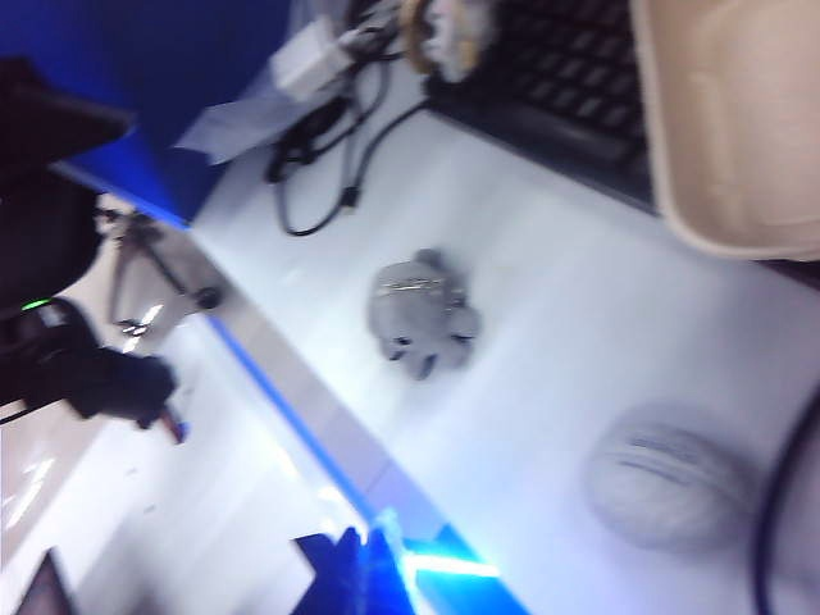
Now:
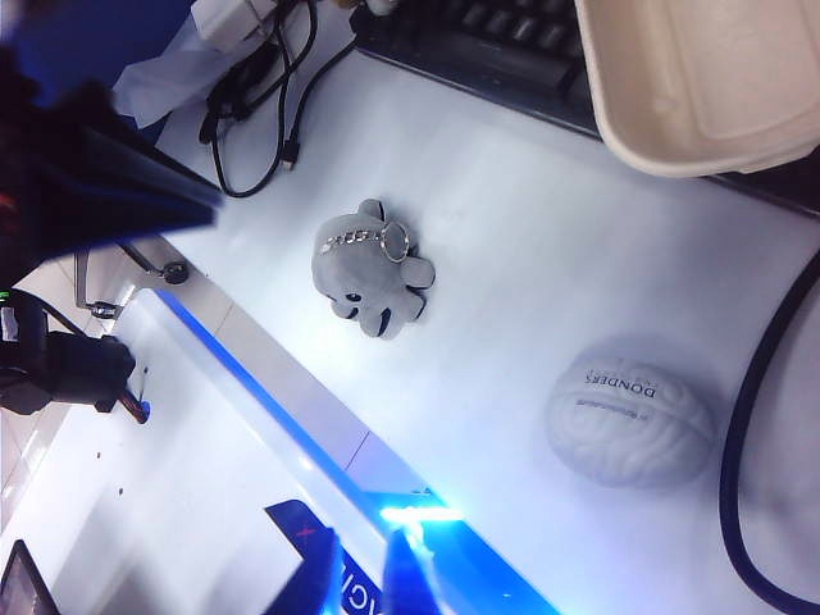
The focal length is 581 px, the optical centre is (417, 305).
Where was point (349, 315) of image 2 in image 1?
[395, 357]
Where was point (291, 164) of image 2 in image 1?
[351, 209]
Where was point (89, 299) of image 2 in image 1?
[119, 317]
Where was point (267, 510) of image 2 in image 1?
[295, 542]
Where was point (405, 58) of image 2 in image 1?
[470, 122]
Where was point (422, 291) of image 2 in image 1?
[467, 340]
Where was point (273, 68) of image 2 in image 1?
[341, 120]
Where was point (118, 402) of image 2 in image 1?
[159, 421]
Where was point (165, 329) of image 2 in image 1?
[211, 356]
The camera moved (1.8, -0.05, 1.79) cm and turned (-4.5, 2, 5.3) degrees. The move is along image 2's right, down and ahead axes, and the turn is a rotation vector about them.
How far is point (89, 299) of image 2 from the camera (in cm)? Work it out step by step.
Match in image 1: (119, 317)
Lens distortion: small
With the camera's turn undone = (119, 317) rotated by (4.5, -2, -5.3) degrees = (93, 300)
Shift in x = 93 - 89 = 4 px, too small to triangulate
Depth ≈ 224.2 cm
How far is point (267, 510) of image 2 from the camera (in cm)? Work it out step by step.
Match in image 1: (295, 542)
Lens distortion: small
With the camera's turn undone = (295, 542) rotated by (4.5, -2, -5.3) degrees = (297, 503)
Shift in x = 297 - 267 = 30 px
Pixels from centre = 297 - 417 = -120 px
Depth = (focal length · move right - pixels from centre · move ahead) / shift = (581 · 1.8 - (-120) · 1.79) / 30 = (1045.8 - (-214.8)) / 30 = 1260.6 / 30 = 42.0 cm
